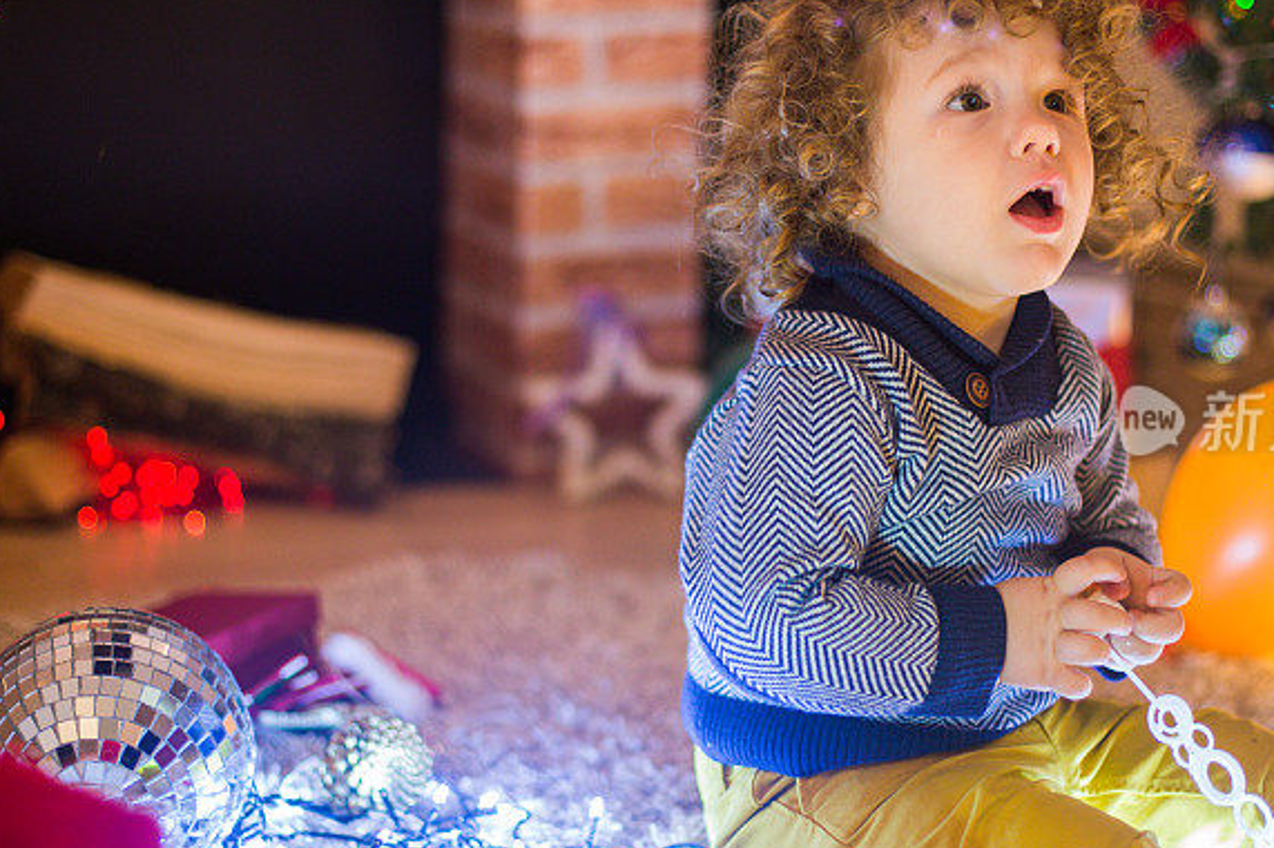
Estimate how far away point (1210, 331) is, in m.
1.774
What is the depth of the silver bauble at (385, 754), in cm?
121.0
